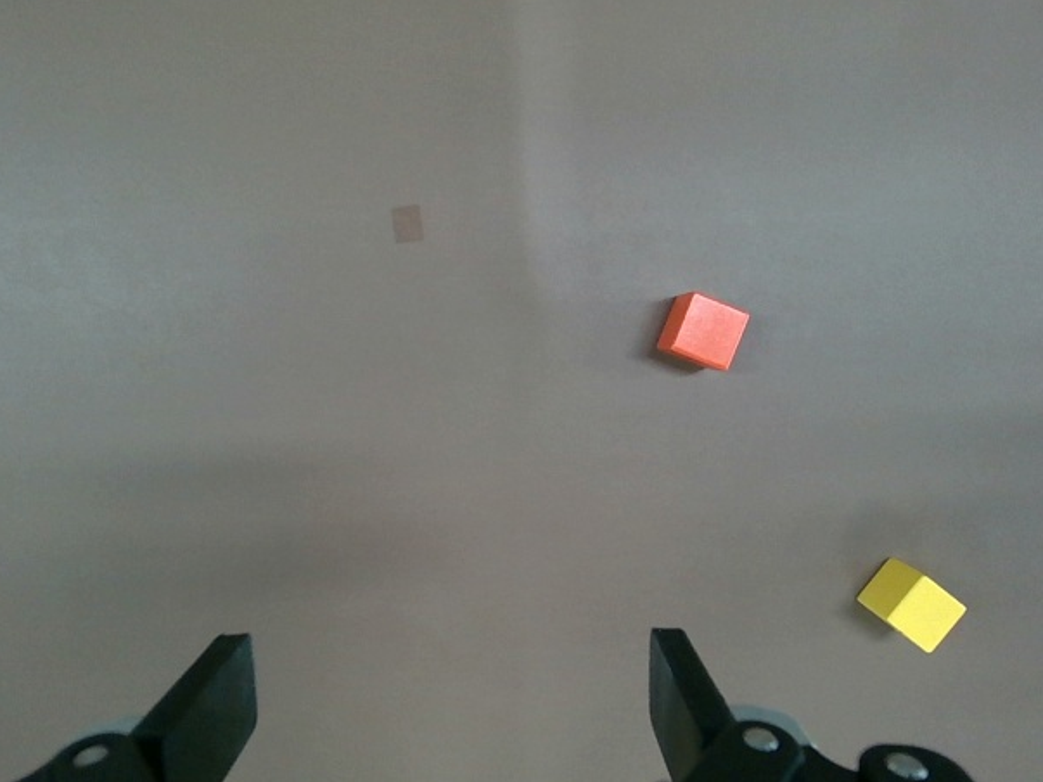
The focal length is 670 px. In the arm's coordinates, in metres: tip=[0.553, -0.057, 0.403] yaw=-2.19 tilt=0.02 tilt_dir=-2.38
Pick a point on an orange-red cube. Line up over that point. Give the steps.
Orange-red cube: at (701, 331)
Where the gripper would land: (477, 419)
Error right in the image ~ 0.178 m
Error up in the image ~ 0.070 m
Image right, in the arm's axes = (cos(yaw), sin(yaw)) = (cos(-2.19), sin(-2.19)) = (-0.580, -0.814)
Image up, in the arm's axes = (-sin(yaw), cos(yaw)) = (0.814, -0.580)
Move = error right * image right + error up * image up = 0.178 * (-0.580, -0.814) + 0.070 * (0.814, -0.580) = (-0.046, -0.185) m
Target = tip + move = (0.553, -0.057) + (-0.046, -0.185) = (0.507, -0.242) m
Length of the move = sqrt((-0.046)**2 + (-0.185)**2) = 0.191 m
Already lined up (within 0.02 m)? 0.191 >= 0.02, so no
